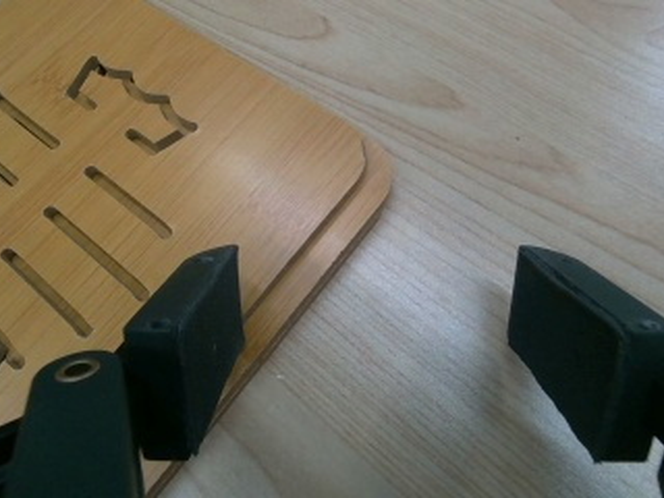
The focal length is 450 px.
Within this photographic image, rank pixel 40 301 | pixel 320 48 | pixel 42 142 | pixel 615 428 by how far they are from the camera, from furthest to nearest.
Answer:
pixel 320 48 > pixel 42 142 > pixel 40 301 > pixel 615 428

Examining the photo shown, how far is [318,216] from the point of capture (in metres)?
0.099

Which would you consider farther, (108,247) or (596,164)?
(596,164)

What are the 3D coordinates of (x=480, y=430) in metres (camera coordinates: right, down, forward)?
(0.034, 0.042, 0.102)

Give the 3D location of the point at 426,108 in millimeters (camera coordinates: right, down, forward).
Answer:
(28, -42, 134)

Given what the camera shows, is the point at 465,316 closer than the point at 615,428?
No

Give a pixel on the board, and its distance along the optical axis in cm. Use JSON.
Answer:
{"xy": [108, 156], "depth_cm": 11.4}

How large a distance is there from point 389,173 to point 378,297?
32 millimetres

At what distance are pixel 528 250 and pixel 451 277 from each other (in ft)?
0.094

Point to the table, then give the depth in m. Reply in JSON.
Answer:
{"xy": [573, 125], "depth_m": 0.127}

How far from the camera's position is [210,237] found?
3.93 inches

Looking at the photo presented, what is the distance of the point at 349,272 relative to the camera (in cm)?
11.8

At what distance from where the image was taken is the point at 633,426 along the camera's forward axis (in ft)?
0.218

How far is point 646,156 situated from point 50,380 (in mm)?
145

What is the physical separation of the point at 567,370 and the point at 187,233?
80mm

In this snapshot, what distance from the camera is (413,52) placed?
0.142 metres

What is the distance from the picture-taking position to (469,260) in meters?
0.117

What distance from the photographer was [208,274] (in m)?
0.077

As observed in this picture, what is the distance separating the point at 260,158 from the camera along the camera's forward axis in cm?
10.7
